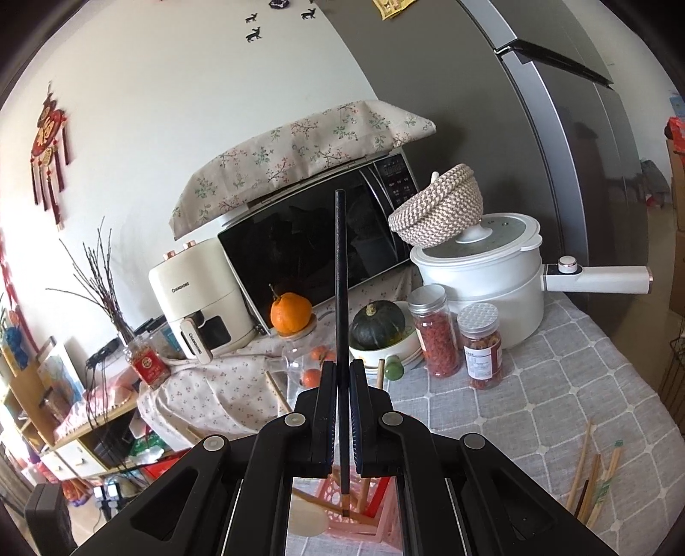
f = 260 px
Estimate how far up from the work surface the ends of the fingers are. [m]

0.240 metres.

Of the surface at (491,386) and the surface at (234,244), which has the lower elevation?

The surface at (491,386).

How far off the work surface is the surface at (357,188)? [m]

0.308 metres.

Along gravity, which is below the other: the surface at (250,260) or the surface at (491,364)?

The surface at (491,364).

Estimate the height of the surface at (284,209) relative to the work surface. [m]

0.331 metres.

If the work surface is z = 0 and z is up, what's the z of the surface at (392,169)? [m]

0.318 metres.

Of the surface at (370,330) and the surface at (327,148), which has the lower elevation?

The surface at (370,330).

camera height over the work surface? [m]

0.319 metres.

